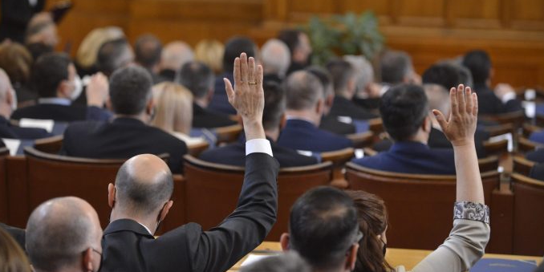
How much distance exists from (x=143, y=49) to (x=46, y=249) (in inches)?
424

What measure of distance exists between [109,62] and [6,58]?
90 cm

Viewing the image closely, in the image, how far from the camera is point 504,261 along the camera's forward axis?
5871mm

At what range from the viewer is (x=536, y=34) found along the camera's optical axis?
2013cm

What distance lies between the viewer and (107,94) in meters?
10.2

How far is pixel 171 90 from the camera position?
31.6ft

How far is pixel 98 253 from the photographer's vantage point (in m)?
4.34

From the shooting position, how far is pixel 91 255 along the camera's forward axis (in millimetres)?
4258

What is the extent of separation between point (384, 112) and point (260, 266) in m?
4.74

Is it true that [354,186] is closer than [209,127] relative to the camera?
Yes

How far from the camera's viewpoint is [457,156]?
17.4 feet

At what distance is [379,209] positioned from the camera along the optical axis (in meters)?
5.01

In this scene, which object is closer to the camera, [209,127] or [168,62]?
[209,127]

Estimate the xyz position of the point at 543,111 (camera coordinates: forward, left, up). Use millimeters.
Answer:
(13473, -2301, 211)

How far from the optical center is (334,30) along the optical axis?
19.8 meters

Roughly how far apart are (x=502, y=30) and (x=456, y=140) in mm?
15173

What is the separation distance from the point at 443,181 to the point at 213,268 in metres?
2.47

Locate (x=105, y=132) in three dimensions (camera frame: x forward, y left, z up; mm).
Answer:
(8711, 915, 18)

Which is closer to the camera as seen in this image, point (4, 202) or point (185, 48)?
point (4, 202)

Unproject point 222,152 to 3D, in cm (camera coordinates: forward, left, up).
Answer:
(835, 26, -9)

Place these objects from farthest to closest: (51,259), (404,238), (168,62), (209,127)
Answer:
(168,62) → (209,127) → (404,238) → (51,259)

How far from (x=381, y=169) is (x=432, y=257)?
3013mm

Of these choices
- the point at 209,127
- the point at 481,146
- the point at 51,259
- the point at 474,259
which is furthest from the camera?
the point at 209,127
